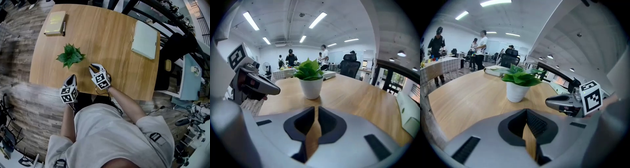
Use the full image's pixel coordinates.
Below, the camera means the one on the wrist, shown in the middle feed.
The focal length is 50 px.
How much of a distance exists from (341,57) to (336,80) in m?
5.55

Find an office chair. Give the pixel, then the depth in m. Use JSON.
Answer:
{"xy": [351, 64], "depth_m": 1.025}

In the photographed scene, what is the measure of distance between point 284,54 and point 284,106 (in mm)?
5443

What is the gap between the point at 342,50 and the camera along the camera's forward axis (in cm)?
435.4

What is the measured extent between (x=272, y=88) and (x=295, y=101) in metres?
0.13

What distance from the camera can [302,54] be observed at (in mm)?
4725

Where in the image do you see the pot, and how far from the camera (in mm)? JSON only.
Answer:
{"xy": [311, 89], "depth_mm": 190}

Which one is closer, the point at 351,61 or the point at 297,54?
the point at 351,61

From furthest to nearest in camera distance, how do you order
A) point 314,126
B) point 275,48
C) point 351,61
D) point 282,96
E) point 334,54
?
1. point 334,54
2. point 275,48
3. point 351,61
4. point 282,96
5. point 314,126

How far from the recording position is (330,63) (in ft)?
19.21

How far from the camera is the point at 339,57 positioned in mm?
4840

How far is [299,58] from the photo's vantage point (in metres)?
4.70

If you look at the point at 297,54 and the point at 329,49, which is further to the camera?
the point at 329,49

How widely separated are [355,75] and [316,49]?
5767 millimetres

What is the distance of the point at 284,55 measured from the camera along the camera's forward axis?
12.503 feet

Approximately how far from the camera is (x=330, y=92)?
25.8 centimetres

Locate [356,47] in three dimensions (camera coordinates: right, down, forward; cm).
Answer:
(356.8, -319.9, 314.1)

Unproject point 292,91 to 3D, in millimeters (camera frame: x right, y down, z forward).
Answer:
(-142, 52, 268)

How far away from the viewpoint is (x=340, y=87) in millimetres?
300
